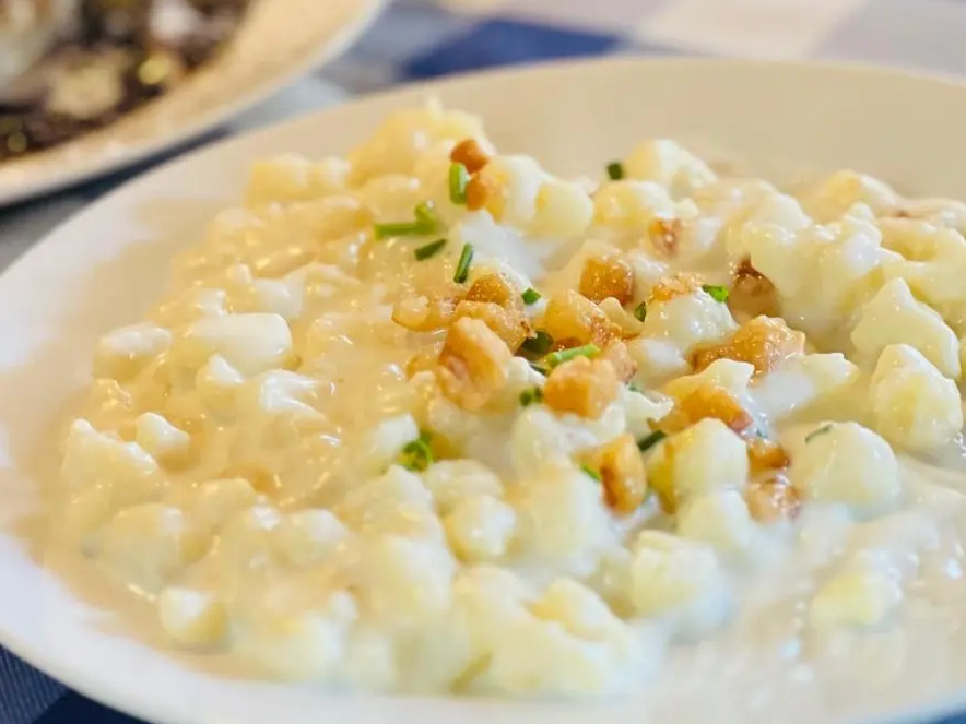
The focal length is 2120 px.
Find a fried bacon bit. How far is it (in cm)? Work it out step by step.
Position in the image: (755, 345)
Opposite edges: (691, 358), (803, 336)
Apparent size = √((803 − 691)² + (358 − 336)²) = 114 px
Actual size ≈ 1.9 cm
Depth = focal length × actual size / apparent size = 2120 × 1.9 / 114 = 35.3 cm
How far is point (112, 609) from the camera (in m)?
0.33
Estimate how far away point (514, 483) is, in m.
0.34
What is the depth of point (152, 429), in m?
0.35
